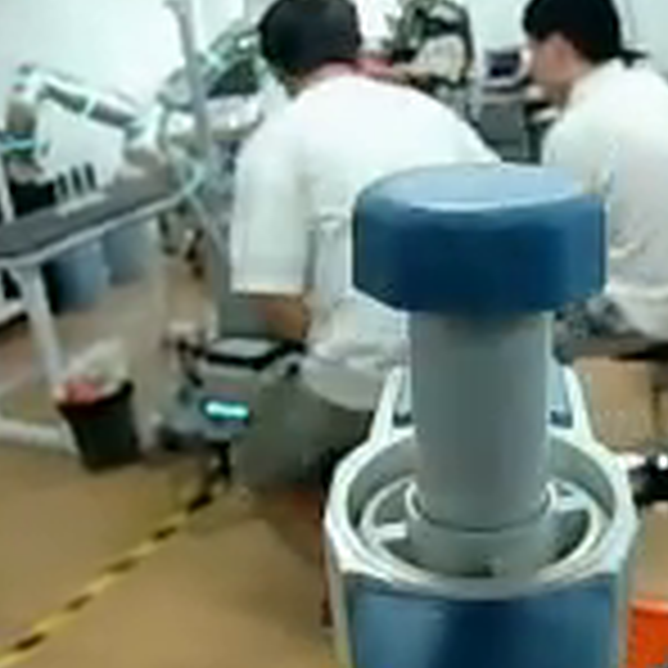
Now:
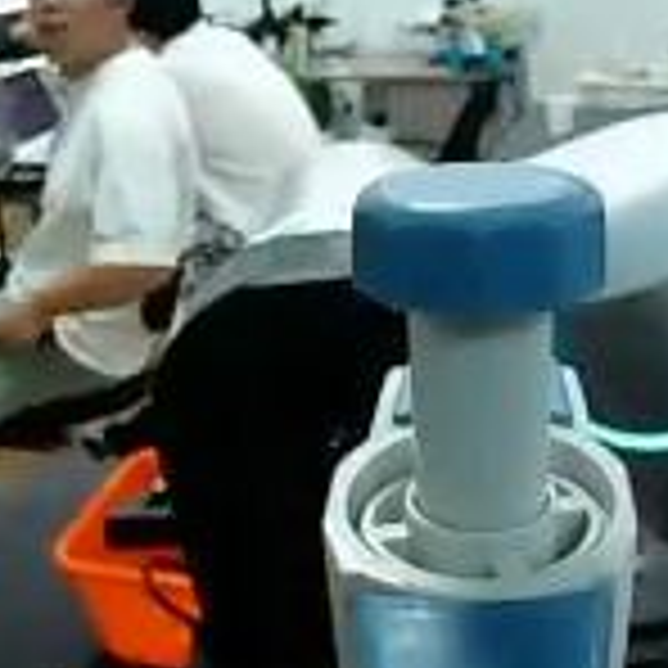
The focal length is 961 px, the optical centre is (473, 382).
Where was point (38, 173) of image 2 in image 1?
hidden
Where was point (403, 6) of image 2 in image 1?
out of view
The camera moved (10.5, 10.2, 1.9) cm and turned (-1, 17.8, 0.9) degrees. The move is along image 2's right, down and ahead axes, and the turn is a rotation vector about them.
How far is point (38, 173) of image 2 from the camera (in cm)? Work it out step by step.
In image 1: hidden, so can't triangulate
Depth ~ 211.0 cm
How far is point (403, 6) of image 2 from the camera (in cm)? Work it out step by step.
In image 1: out of view, so can't triangulate
Depth ~ 495.0 cm
